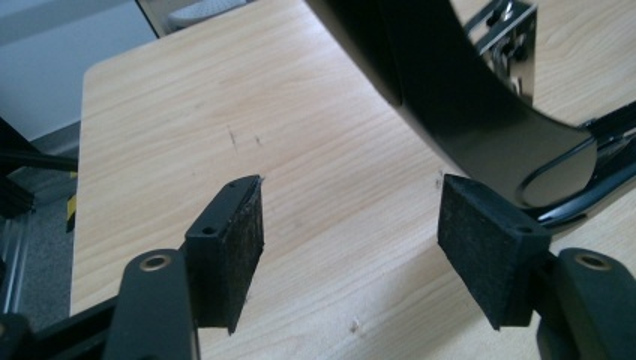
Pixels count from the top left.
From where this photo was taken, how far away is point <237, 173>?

Approx. 27.6 cm.

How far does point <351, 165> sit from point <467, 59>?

Approx. 17.6 cm.

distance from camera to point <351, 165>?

Approx. 26.0 cm.

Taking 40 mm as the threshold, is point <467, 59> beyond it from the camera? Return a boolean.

True

